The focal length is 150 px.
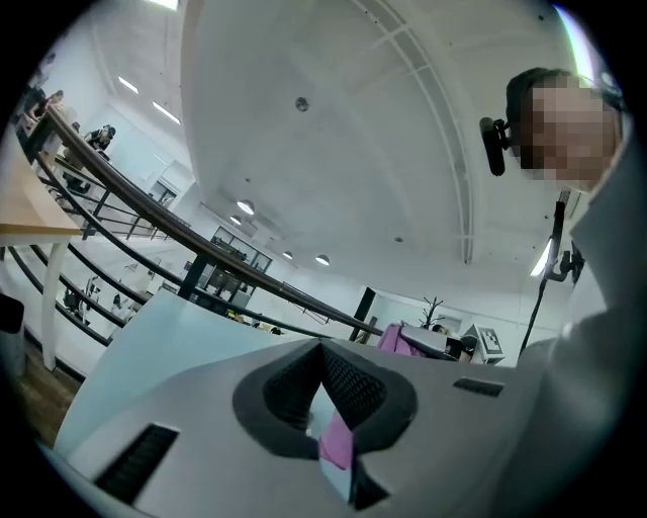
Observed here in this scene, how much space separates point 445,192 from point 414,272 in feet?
8.068

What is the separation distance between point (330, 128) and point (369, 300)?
17.092ft

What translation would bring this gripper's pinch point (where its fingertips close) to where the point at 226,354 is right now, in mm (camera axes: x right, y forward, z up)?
(-308, 270, -244)

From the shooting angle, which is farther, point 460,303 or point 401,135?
point 460,303

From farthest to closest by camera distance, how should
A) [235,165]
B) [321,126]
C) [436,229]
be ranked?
[235,165] → [436,229] → [321,126]

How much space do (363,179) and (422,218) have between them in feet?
4.997

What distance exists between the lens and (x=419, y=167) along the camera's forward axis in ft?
6.895

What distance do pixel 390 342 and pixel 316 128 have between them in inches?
124.59

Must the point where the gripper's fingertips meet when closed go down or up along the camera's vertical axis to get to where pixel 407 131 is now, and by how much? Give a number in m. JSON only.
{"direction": "up", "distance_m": 1.933}

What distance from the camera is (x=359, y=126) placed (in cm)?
196.2

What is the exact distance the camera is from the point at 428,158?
189.1 centimetres

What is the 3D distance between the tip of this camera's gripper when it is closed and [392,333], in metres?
0.182

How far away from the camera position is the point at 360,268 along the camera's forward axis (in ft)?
17.051

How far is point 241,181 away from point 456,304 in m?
6.884

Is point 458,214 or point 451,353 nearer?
point 451,353

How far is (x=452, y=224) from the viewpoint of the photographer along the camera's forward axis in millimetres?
2632

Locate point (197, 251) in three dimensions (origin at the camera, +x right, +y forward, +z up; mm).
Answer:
(-588, 593, 33)

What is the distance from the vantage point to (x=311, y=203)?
4.120 m

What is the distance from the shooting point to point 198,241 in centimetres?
58.9

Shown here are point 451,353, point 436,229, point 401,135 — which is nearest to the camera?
point 451,353

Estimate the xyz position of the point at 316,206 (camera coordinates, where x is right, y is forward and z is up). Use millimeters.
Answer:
(-199, 4148, 1449)

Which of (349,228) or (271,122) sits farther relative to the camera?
(349,228)

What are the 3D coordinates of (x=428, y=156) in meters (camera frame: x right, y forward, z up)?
(1.634, 1.860, 1.608)

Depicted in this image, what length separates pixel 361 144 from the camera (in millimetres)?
2216

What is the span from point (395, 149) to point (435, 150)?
0.622 m

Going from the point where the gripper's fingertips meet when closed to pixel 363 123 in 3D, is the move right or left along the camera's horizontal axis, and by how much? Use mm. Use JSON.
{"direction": "right", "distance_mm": 607}

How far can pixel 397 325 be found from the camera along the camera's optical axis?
0.241 m
